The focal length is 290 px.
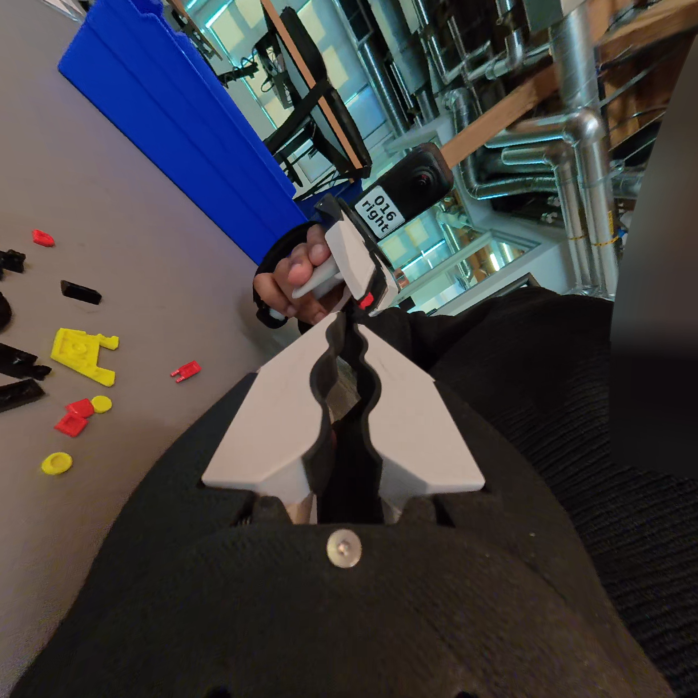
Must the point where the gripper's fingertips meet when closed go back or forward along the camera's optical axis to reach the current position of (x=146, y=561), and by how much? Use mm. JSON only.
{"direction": "back", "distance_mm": 101}

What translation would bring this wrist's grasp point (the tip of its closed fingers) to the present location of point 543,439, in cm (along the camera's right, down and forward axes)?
(15.6, 8.7, 8.2)

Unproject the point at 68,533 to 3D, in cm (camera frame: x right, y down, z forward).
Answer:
(-9.9, 6.5, 10.4)

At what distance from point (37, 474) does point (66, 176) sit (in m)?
0.209

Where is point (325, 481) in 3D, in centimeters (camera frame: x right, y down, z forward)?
(-2.2, 12.2, 27.1)

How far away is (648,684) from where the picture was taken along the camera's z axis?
0.040m

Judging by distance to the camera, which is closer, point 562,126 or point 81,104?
point 81,104

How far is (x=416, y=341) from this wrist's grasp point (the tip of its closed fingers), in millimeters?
285

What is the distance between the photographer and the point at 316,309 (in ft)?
0.839

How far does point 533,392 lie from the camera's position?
26.1 centimetres

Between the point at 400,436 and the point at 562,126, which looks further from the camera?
the point at 562,126

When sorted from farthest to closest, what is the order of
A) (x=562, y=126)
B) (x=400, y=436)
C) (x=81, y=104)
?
(x=562, y=126)
(x=81, y=104)
(x=400, y=436)

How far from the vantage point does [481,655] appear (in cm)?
4.0

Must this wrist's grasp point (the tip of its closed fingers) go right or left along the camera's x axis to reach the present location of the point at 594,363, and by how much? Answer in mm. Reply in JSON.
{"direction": "right", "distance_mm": 211}

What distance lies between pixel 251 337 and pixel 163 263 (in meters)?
0.099

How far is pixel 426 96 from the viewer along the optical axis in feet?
13.933

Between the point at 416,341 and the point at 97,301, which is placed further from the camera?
the point at 416,341

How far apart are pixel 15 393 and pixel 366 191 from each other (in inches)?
10.22

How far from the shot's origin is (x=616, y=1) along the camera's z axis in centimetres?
212.2

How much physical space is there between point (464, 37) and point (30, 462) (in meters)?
4.962

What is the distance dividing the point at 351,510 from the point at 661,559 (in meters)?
0.193

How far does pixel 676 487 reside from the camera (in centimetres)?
18.3

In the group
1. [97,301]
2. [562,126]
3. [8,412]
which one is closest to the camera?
[8,412]

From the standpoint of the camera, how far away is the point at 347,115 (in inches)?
55.30

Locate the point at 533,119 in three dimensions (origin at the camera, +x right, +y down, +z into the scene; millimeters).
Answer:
(1460, -1817, 2322)

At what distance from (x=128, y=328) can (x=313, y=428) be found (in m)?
0.162

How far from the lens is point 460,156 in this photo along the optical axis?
2552mm
